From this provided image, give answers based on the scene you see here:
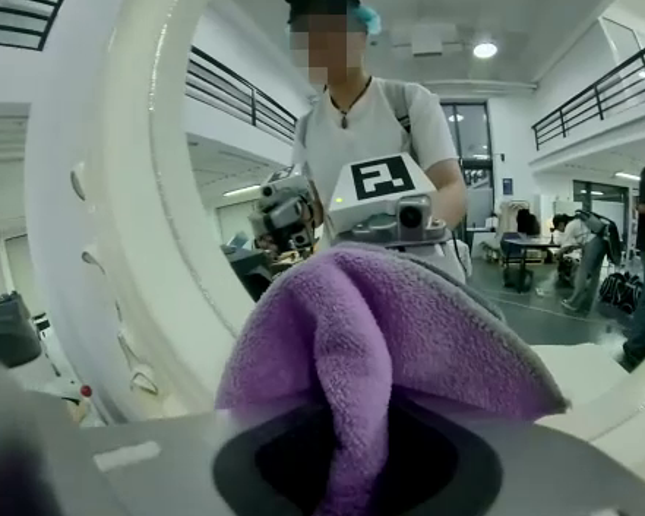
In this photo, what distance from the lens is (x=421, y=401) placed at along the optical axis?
72 millimetres

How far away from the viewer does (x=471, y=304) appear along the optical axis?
0.264 feet

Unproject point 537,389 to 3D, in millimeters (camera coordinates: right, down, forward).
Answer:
(92, 57, 58)

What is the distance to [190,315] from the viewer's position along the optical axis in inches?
4.79

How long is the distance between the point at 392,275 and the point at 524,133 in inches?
277.29

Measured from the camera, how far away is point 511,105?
384.8 cm

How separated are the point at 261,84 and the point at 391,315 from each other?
4871 millimetres

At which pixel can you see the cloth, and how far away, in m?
[367,350], 0.081 m

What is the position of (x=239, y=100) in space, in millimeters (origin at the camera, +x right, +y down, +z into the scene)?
(-1423, -2551, 3234)

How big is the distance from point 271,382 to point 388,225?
5.58 inches

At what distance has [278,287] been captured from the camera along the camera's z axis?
0.348 feet

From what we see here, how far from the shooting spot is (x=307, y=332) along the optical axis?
0.097 metres

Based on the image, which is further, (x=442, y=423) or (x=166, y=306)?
(x=166, y=306)

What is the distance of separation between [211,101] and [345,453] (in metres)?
3.940

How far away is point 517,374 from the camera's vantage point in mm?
65

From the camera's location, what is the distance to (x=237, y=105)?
10.606 ft

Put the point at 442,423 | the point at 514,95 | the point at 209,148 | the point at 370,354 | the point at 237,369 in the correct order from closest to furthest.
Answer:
the point at 442,423
the point at 370,354
the point at 237,369
the point at 209,148
the point at 514,95

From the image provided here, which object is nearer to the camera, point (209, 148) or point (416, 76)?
point (209, 148)
